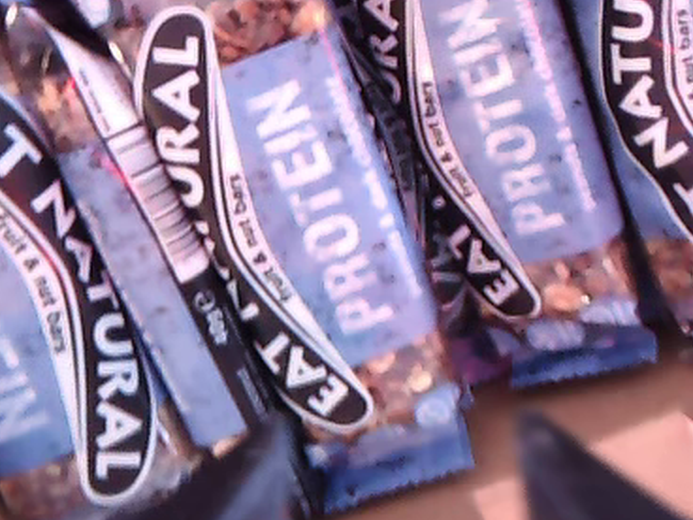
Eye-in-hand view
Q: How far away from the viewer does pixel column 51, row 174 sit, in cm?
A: 16.4 cm
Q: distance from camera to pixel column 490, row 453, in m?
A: 0.195 m
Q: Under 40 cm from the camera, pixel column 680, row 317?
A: yep
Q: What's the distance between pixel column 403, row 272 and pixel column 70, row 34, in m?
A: 0.079 m
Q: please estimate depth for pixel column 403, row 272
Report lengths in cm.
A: 17.6 cm
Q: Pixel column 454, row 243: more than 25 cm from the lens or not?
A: nope
